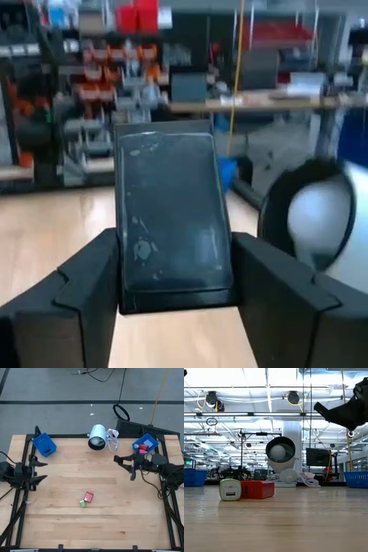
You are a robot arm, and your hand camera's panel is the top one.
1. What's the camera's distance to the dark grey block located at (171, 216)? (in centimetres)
9.8 centimetres
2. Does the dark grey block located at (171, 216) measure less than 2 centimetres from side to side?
no
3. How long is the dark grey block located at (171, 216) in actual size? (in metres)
0.058 metres
